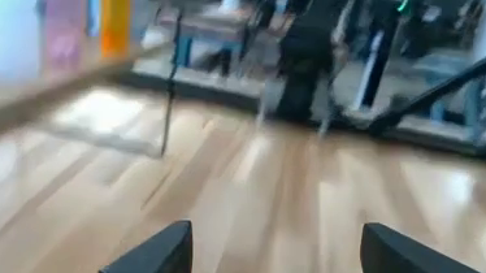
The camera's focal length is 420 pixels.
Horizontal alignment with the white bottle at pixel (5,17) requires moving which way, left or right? Easy: left.
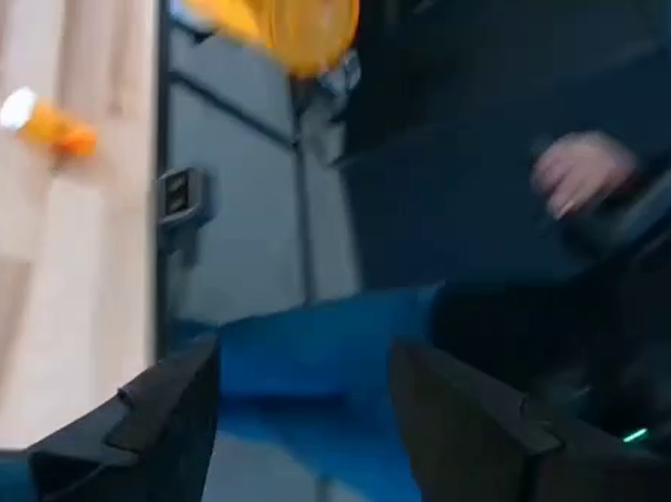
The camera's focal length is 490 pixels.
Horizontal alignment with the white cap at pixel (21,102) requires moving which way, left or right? Easy: left.
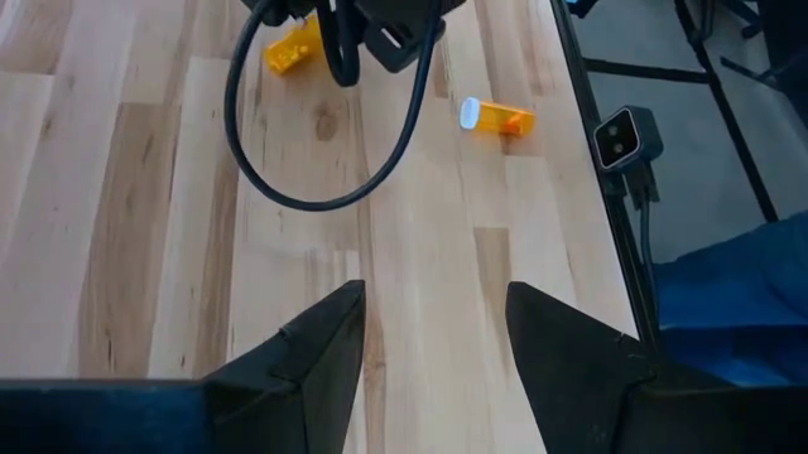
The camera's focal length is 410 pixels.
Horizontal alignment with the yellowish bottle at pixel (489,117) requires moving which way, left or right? Easy: right.
